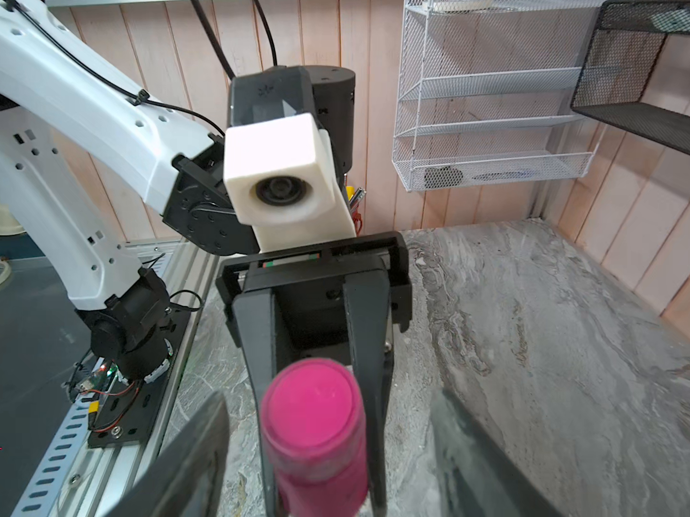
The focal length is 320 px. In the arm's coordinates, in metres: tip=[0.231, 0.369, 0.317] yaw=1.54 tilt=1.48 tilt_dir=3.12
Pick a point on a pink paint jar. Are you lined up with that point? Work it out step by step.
Pink paint jar: at (312, 411)
Where the gripper would land if lowered straight down: (335, 409)
Error right in the picture ≈ -0.006 m
Error up in the picture ≈ -0.003 m
Picture right, in the arm's axes = (cos(yaw), sin(yaw)) = (cos(1.54), sin(1.54)) = (0.031, 1.000)
Picture up, in the arm's axes = (-sin(yaw), cos(yaw)) = (-1.000, 0.031)
Move = error right * picture right + error up * picture up = -0.006 * (0.031, 1.000) + (-0.003) * (-1.000, 0.031) = (0.003, -0.006) m
Target = tip + move = (0.231, 0.369) + (0.003, -0.006) = (0.234, 0.363) m
Distance to move = sqrt(0.003^2 + (-0.006)^2) = 0.007 m
Lined up (within 0.02 m)? 0.007 < 0.02, so yes
